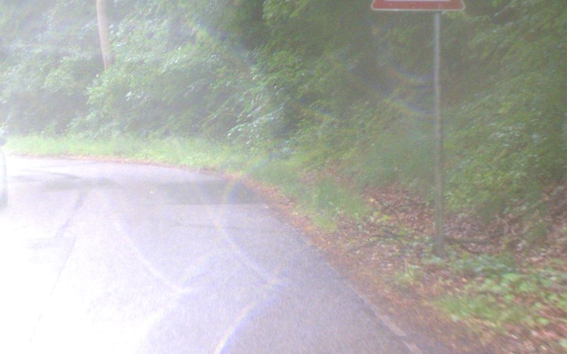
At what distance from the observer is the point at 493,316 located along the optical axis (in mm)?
13419

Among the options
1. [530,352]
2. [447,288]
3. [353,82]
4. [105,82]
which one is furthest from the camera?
[105,82]

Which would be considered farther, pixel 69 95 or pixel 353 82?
pixel 69 95

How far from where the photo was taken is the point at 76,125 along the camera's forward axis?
74145 millimetres

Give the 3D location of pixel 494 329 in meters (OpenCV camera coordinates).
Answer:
(1.33, 0.96, 13.07)

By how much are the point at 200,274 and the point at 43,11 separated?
60.4m

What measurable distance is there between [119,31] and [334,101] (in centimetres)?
2251

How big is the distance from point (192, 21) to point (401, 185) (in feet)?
121

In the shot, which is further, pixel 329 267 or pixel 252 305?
pixel 329 267

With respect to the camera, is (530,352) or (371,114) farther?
(371,114)

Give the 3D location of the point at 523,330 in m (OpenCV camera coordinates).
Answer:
(1.50, 0.96, 12.96)

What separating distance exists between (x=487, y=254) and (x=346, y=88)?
3040 centimetres

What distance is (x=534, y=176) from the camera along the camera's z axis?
2425 centimetres

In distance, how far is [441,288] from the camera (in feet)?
51.8

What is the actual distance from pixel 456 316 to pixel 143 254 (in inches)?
237

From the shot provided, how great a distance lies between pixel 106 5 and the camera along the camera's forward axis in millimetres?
70930

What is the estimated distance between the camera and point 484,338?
42.1ft

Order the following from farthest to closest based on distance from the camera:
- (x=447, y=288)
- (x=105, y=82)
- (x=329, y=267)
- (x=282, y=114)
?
(x=105, y=82) → (x=282, y=114) → (x=329, y=267) → (x=447, y=288)

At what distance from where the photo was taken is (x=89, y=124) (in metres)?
70.9

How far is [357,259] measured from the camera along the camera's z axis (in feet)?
62.4

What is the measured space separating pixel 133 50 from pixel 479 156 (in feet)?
135

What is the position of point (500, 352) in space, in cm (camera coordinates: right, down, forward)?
(127, 102, 1206)

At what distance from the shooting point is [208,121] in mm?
63307
